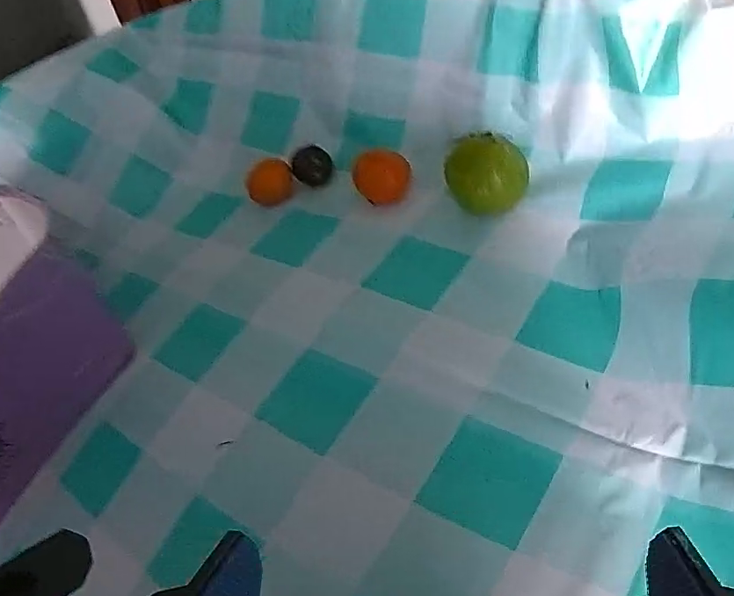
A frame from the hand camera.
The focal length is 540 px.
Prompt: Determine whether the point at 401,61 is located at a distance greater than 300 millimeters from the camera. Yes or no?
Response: Yes

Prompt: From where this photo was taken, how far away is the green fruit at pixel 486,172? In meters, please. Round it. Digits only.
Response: 0.36

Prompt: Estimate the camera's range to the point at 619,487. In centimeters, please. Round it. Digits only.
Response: 23

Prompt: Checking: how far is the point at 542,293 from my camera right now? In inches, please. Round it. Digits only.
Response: 13

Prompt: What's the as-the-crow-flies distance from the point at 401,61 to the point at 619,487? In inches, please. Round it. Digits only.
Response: 14

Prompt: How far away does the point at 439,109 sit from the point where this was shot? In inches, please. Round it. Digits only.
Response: 17

